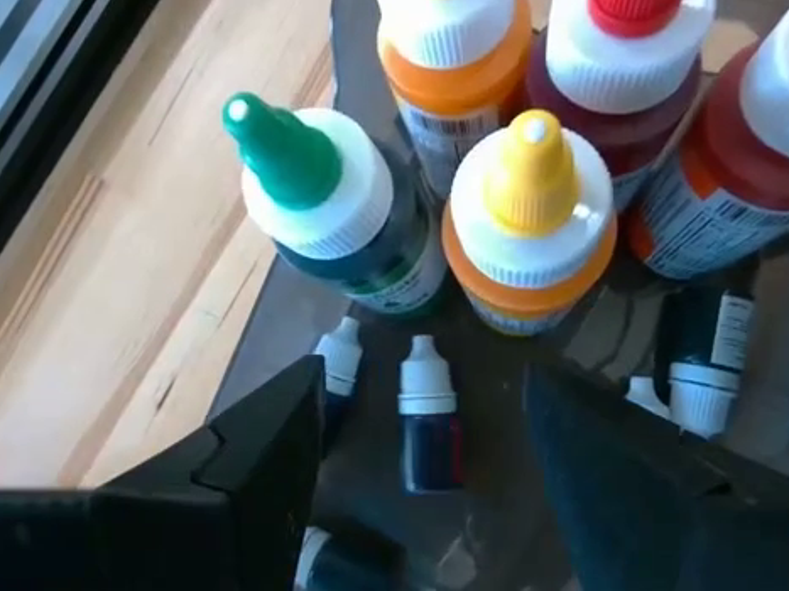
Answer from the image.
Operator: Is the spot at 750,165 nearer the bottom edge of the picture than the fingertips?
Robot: no
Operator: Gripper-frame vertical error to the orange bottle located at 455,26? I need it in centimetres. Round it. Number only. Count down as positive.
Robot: -7
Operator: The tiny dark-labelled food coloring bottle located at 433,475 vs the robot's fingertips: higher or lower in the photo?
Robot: lower
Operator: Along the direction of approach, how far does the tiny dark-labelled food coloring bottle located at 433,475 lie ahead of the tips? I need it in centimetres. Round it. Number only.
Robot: 4
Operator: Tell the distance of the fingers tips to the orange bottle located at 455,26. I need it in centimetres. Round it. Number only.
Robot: 7
